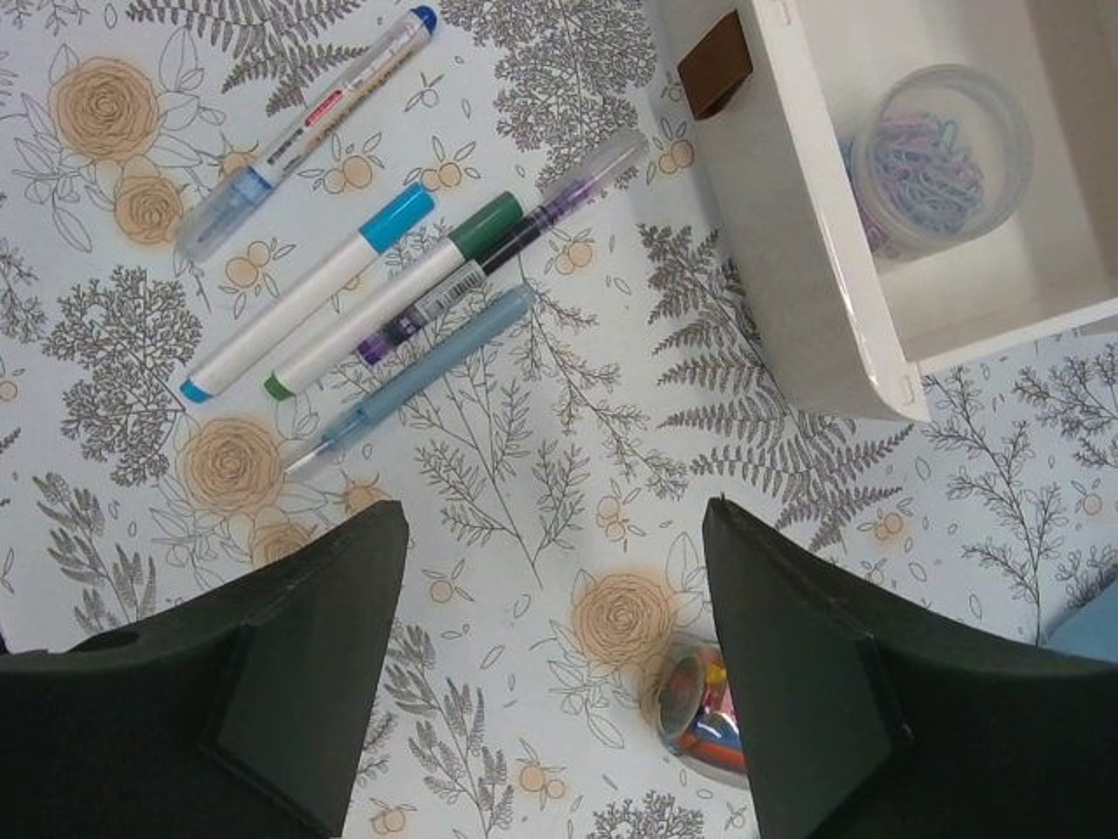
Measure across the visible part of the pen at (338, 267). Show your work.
True size ≈ 12.2 cm
Opposite edges: (187, 398), (426, 191)
Size in pixels = √((426 − 187)² + (398 − 191)²) = 316 px
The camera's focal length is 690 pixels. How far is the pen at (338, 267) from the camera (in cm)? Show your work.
Depth = focal length × true size / size in pixels = 690 × 12.2 / 316 = 26.6 cm
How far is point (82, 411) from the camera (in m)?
0.269
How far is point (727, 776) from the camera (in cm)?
25.8
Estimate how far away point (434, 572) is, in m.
0.282
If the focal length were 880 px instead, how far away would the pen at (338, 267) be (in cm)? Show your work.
Depth = focal length × true size / size in pixels = 880 × 12.2 / 316 = 34.0 cm
